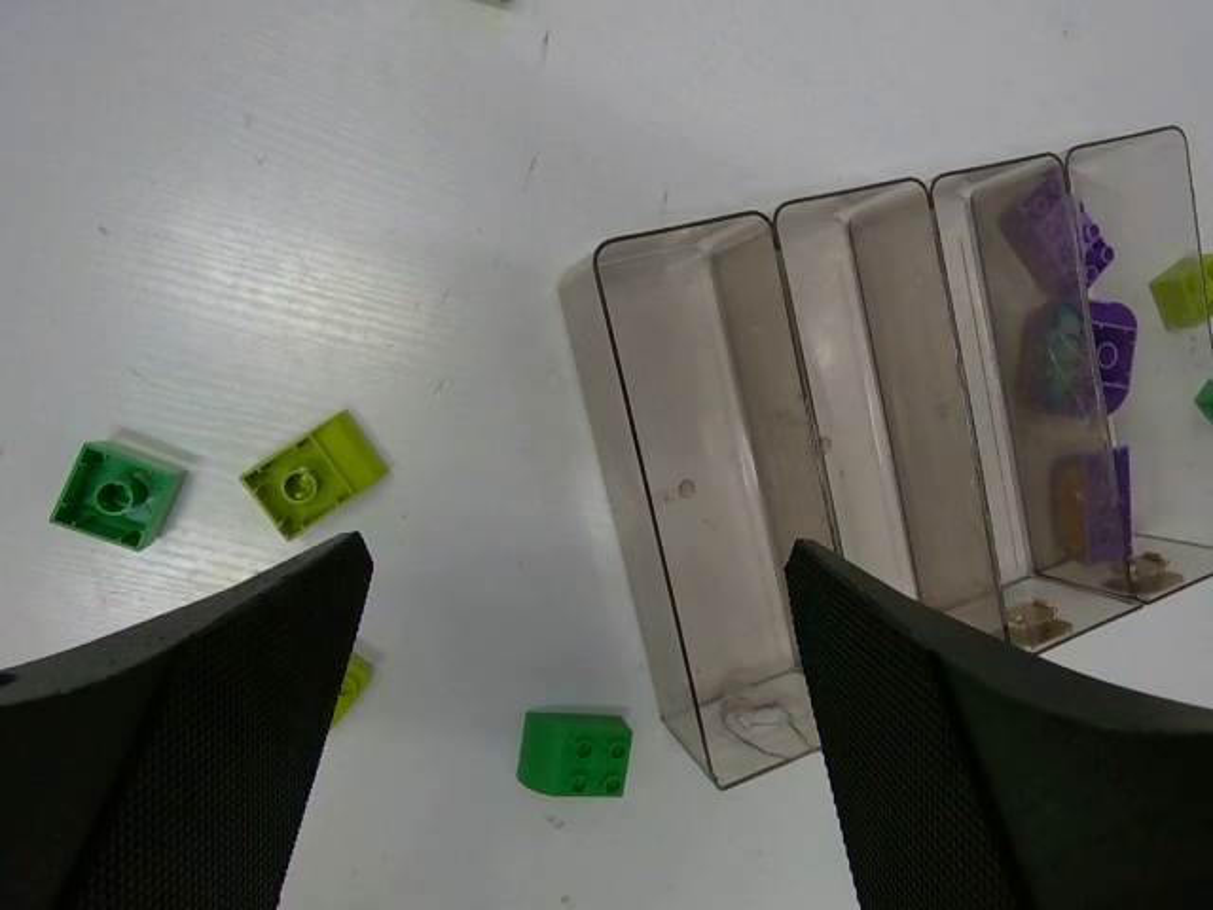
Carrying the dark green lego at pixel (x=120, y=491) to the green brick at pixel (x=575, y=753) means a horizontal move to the right in the frame.
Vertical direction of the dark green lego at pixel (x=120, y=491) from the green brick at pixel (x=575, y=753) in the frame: up
